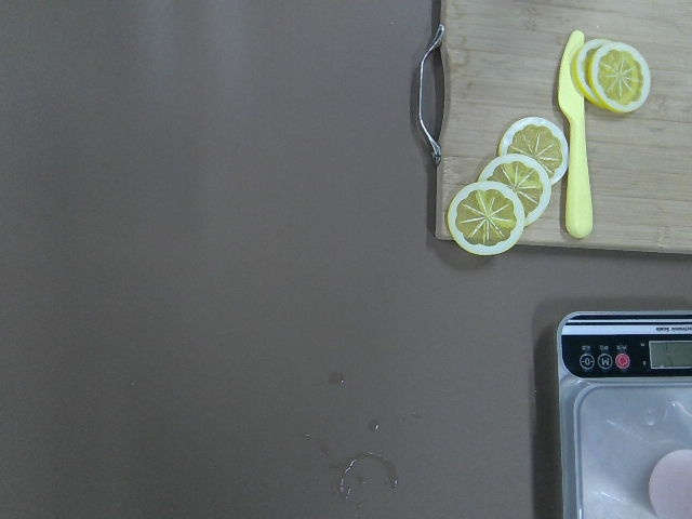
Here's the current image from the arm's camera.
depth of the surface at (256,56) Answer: 40.6 cm
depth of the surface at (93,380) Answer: 37.2 cm
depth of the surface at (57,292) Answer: 37.5 cm
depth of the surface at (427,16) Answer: 42.2 cm
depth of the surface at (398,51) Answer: 41.6 cm
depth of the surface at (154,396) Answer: 37.5 cm
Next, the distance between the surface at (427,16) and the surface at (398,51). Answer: 4.0 cm
